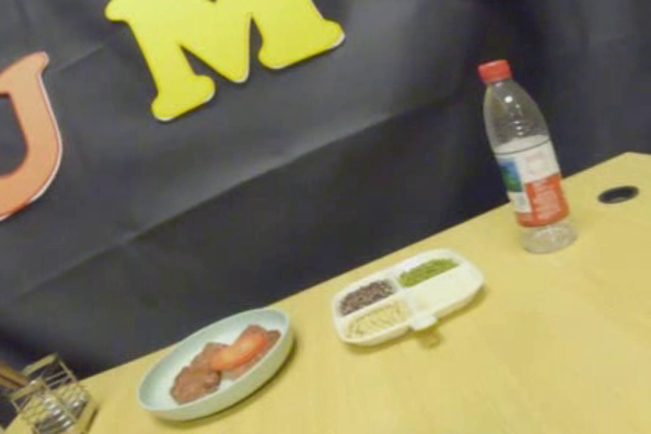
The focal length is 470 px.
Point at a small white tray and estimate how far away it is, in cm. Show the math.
Pixel: (440, 296)
Opposite edges: (334, 329), (475, 267)
Size in pixels = sqrt((475 - 334)^2 + (329 - 267)^2) = 154 px
Actual size ≈ 17.2 cm
Distance from the camera = focal length * actual size / size in pixels = 470 * 17.2 / 154 = 52.5 cm
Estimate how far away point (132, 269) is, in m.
0.75
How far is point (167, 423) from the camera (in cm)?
44.1
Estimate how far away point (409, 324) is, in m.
0.44
